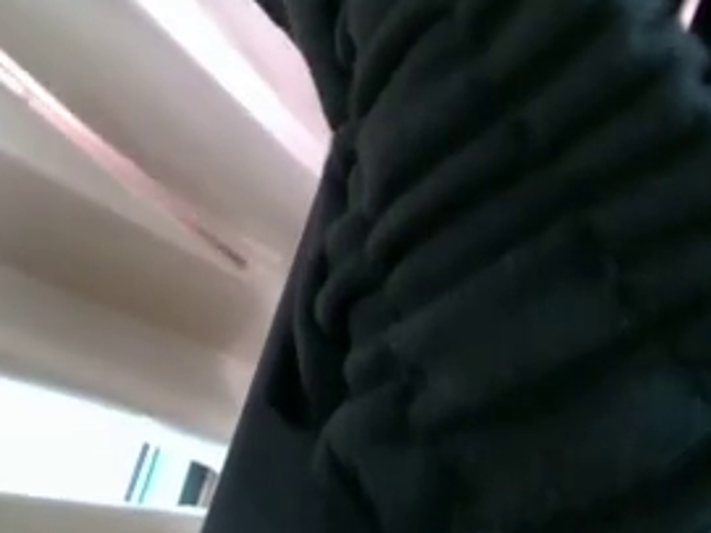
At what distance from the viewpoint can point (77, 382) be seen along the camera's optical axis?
0.79 m

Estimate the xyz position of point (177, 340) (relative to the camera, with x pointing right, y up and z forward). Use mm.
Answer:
(-216, -87, 1048)

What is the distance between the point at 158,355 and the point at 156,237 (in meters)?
0.16

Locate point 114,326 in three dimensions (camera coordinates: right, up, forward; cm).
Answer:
(-25.6, -6.2, 91.9)

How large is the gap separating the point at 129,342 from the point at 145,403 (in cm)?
7.7

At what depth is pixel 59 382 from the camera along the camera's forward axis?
0.77 metres

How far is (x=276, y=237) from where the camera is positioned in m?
1.23

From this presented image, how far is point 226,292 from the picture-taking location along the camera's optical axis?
1050mm

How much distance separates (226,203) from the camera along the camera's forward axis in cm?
110.5

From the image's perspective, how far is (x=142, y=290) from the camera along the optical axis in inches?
37.32

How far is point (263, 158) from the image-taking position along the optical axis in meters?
1.09

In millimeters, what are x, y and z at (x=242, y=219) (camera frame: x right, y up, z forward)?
(-151, 65, 1151)

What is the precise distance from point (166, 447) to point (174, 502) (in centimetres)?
11.3

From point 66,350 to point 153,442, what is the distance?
0.17 metres

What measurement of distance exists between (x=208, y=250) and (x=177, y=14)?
267mm

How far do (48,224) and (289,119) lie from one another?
0.42m

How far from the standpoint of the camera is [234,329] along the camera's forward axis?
1.12 m

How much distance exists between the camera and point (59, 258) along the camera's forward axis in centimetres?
83.5
